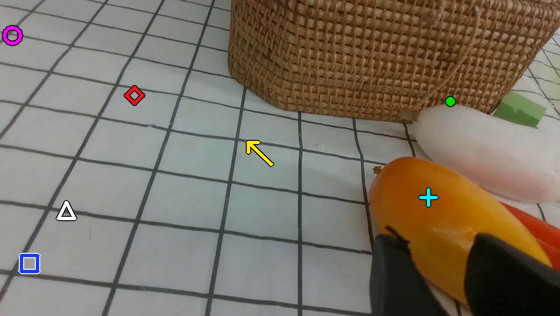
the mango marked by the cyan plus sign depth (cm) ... 22.1
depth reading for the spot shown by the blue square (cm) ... 19.7
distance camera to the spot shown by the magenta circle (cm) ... 31.7
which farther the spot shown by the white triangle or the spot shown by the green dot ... spot shown by the green dot
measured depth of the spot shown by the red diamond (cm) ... 30.1
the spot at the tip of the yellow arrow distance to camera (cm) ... 29.3
